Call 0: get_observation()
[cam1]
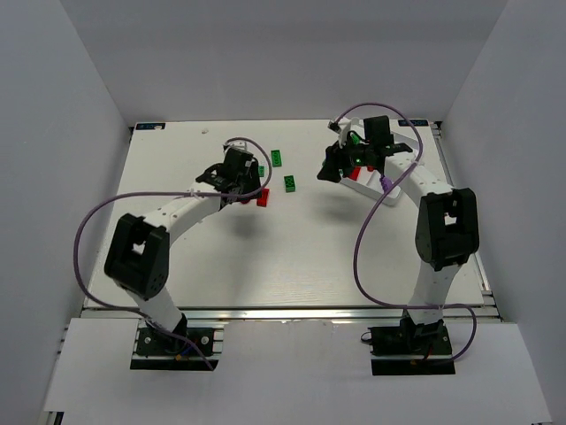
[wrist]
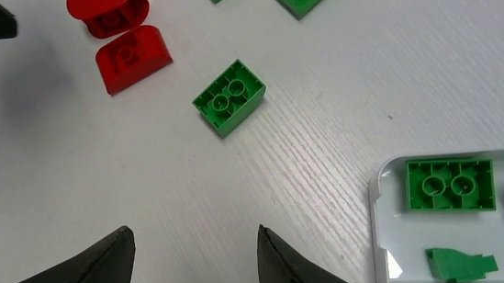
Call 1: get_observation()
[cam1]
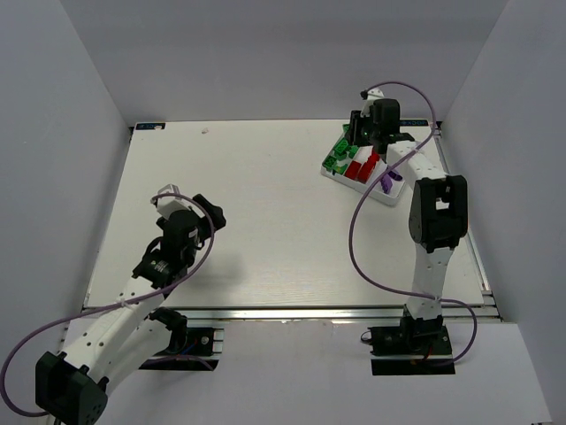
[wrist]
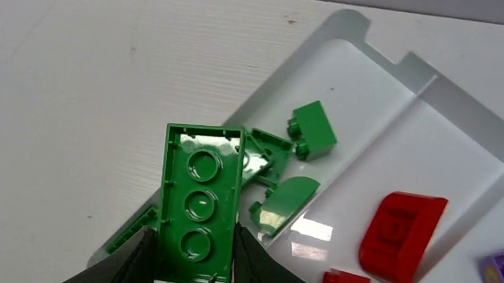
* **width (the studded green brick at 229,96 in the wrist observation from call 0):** 49 mm
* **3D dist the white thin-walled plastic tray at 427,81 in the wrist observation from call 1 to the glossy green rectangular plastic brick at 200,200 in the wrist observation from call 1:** 198 mm
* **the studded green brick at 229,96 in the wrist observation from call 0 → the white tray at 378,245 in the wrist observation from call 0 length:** 149 mm
